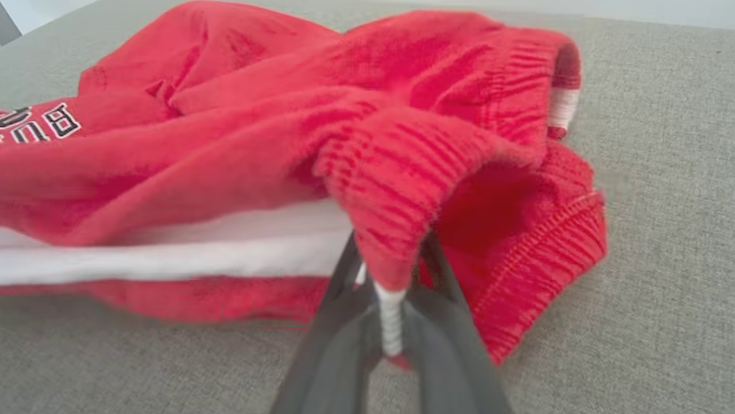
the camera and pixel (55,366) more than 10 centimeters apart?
yes
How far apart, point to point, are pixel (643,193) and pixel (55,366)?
about 20.8 centimeters
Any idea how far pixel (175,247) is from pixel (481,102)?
about 9.2 centimeters
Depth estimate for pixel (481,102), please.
about 12.8 centimeters
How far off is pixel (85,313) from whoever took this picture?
about 17.8 centimeters
